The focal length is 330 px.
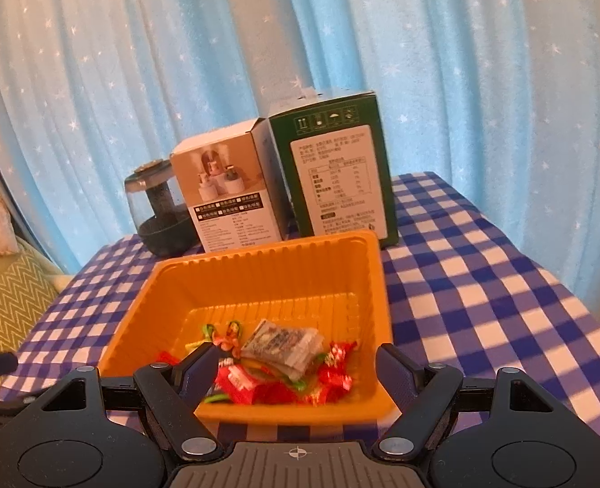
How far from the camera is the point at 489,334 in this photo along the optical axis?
283mm

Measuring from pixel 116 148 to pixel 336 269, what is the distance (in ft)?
2.673

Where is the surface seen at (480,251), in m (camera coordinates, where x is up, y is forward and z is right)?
(-0.006, 0.384, 0.227)

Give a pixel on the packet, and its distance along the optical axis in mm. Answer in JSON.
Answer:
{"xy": [282, 346], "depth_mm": 293}

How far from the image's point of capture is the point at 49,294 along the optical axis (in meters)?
1.030

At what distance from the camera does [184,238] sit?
580mm

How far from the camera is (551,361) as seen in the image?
0.232 m

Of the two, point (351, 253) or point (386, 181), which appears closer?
point (351, 253)

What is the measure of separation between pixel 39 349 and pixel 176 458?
1.875 ft

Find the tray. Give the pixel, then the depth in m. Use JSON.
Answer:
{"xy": [262, 249], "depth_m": 0.379}

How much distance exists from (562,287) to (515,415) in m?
0.349

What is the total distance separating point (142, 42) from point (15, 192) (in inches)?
36.71

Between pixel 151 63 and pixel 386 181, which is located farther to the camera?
pixel 151 63

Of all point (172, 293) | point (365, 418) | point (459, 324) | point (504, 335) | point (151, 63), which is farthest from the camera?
point (151, 63)

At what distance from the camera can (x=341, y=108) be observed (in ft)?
1.187

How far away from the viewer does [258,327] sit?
0.344 m

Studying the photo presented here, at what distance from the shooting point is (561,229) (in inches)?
25.17

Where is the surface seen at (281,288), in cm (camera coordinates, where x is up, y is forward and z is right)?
(-5.1, 39.1, -2.1)

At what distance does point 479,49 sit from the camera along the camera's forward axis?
53.6 cm
